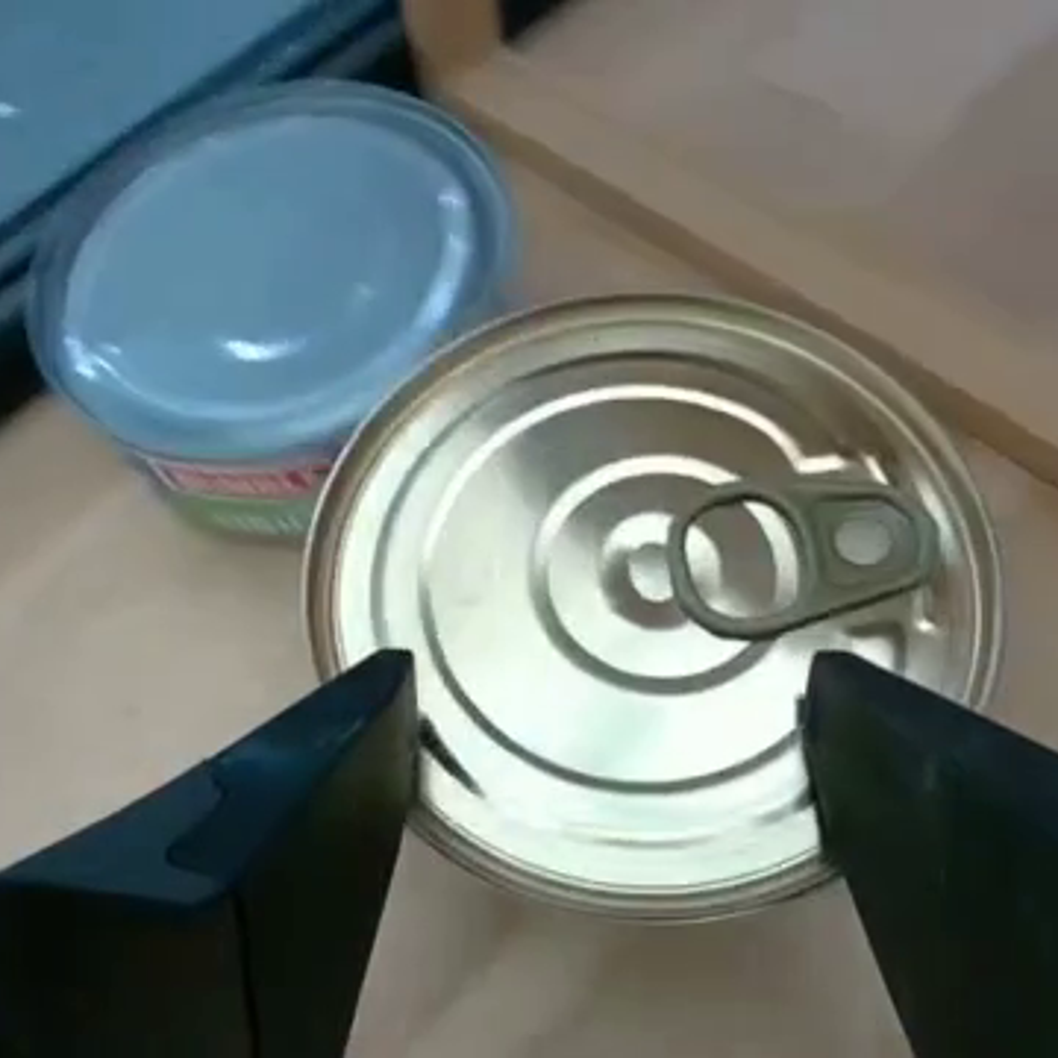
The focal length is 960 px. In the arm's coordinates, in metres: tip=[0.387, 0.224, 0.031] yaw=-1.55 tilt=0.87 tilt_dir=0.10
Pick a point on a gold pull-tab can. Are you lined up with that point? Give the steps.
Gold pull-tab can: pixel (653, 618)
Going straight down, the gripper lands at: (595, 704)
Error right in the image ~ 0.008 m
Error up in the image ~ 0.010 m
Image right, in the arm's axes = (cos(yaw), sin(yaw)) = (cos(-1.55), sin(-1.55)) = (0.021, -1.000)
Image up, in the arm's axes = (-sin(yaw), cos(yaw)) = (1.000, 0.021)
Move = error right * image right + error up * image up = 0.008 * (0.021, -1.000) + 0.010 * (1.000, 0.021) = (0.010, -0.008) m
Goal = tip + move = (0.387, 0.224) + (0.010, -0.008) = (0.397, 0.216) m
Length of the move = sqrt(0.010**2 + (-0.008)**2) = 0.013 m
Lined up (within 0.02 m)? 0.013 < 0.02, so yes
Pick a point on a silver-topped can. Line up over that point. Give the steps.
Silver-topped can: pixel (280, 280)
Going straight down, the gripper lands at: (595, 704)
Error right in the image ~ -0.048 m
Error up in the image ~ 0.080 m
Image right, in the arm's axes = (cos(yaw), sin(yaw)) = (cos(-1.55), sin(-1.55)) = (0.021, -1.000)
Image up, in the arm's axes = (-sin(yaw), cos(yaw)) = (1.000, 0.021)
Move = error right * image right + error up * image up = -0.048 * (0.021, -1.000) + 0.080 * (1.000, 0.021) = (0.079, 0.050) m
Goal = tip + move = (0.387, 0.224) + (0.079, 0.050) = (0.466, 0.274) m
Length of the move = sqrt(0.079**2 + 0.050**2) = 0.093 m
Lined up to begin with (within 0.02 m)? 0.093 >= 0.02, so no
